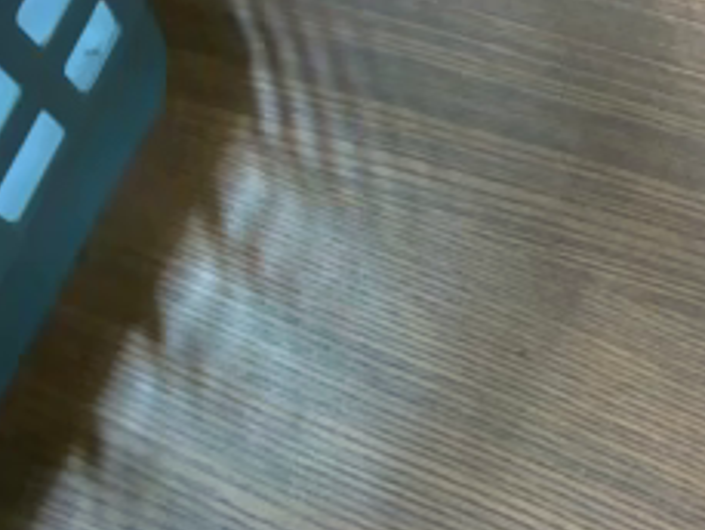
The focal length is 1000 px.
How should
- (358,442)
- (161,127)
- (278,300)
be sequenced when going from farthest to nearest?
(161,127), (278,300), (358,442)

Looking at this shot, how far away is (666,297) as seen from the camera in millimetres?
262

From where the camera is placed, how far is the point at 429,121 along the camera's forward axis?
0.299 meters

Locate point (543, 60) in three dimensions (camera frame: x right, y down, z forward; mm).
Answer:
(56, -60, 296)

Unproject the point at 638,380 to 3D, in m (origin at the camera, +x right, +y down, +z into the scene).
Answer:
(0.076, 0.030, 0.256)

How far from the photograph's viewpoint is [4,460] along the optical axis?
29.8 centimetres

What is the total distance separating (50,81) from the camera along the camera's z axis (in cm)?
26.1

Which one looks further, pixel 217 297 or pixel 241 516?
pixel 217 297

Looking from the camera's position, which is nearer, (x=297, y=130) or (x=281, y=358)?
(x=281, y=358)

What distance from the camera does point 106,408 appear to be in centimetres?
29.5

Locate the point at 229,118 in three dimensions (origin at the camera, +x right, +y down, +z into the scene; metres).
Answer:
(-0.034, -0.042, 0.316)

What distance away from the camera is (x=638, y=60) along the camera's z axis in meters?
0.288

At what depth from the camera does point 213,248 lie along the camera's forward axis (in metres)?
0.303

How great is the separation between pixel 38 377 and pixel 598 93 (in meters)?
0.178

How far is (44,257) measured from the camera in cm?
29.2

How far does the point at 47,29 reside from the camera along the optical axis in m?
0.253

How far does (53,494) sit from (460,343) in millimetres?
118

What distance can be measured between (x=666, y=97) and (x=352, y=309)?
0.108 metres

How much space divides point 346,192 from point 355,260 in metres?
0.021

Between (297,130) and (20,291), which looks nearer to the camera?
(20,291)

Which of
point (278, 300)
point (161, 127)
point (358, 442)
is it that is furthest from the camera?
point (161, 127)

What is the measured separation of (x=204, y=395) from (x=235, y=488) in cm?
2.8
